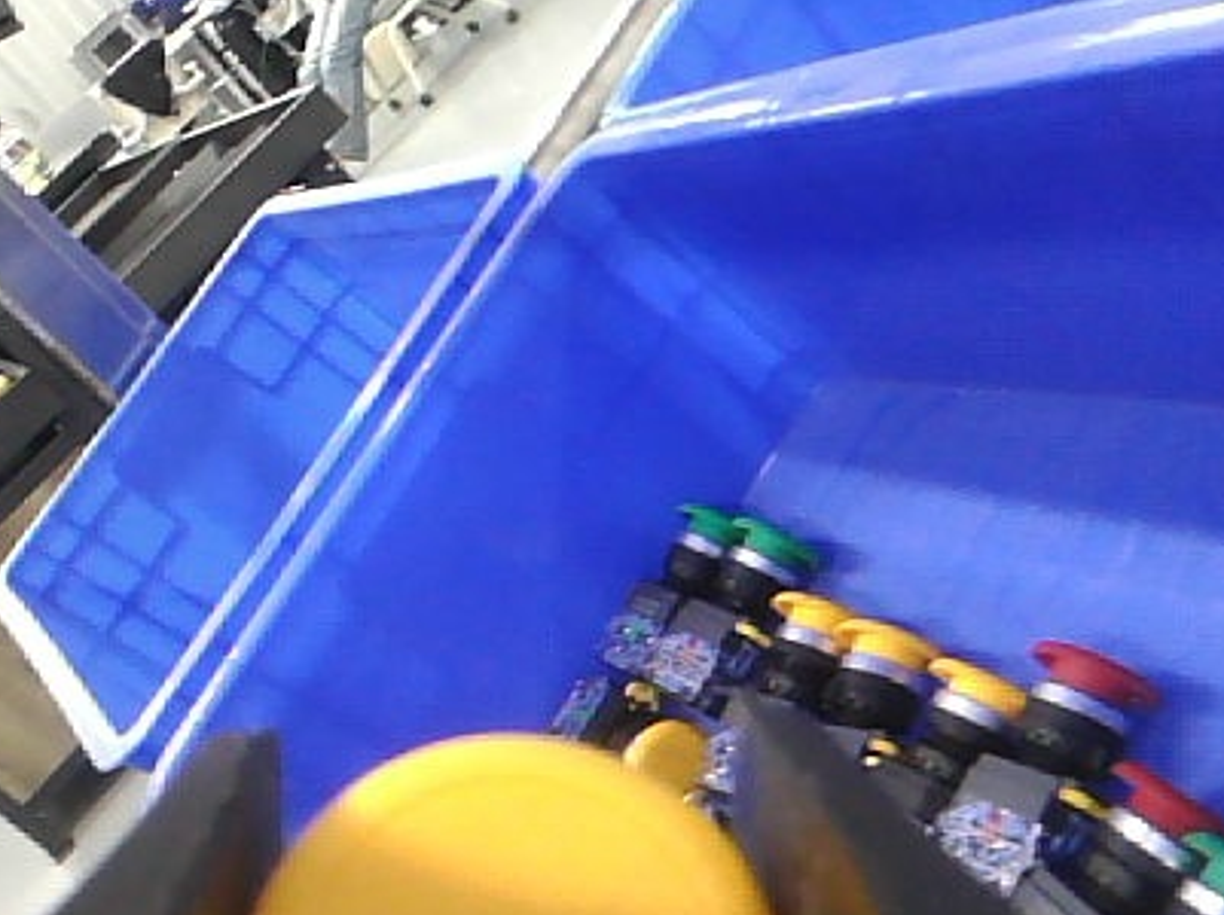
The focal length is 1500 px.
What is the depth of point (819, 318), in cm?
62.2
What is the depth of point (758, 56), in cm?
65.0
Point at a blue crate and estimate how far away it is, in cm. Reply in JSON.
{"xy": [160, 547], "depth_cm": 101.2}
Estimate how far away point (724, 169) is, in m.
0.548
